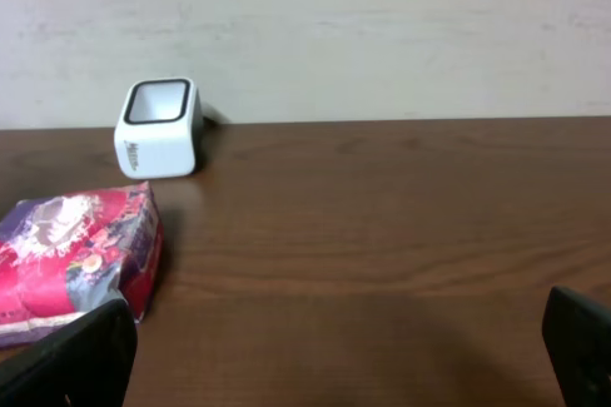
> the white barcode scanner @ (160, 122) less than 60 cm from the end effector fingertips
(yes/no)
Yes.
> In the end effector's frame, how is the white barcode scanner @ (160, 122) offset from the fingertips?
Left 19.8 cm, down 5.8 cm, forward 38.0 cm.
